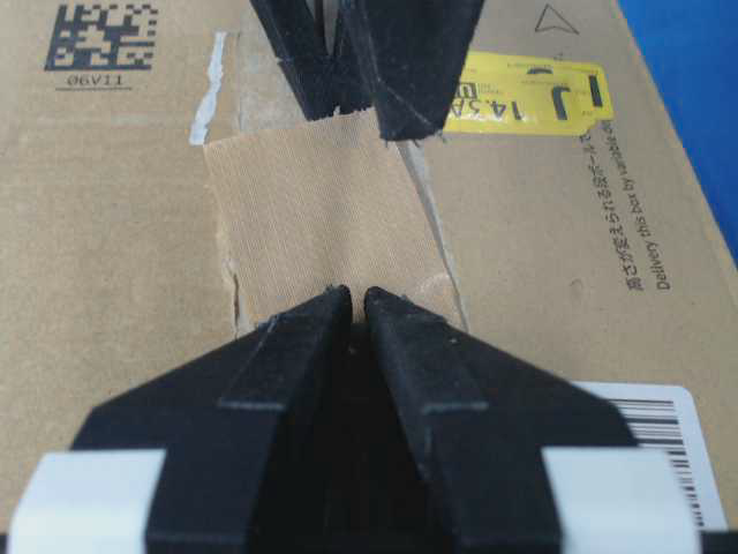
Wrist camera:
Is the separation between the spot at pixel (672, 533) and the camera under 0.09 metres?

yep

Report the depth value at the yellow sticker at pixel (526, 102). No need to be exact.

22 centimetres

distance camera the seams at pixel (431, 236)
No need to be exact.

19 centimetres

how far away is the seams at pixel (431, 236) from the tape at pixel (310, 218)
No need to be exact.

3 centimetres

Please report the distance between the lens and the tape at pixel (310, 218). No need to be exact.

19 centimetres

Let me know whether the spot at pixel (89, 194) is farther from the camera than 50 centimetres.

nope

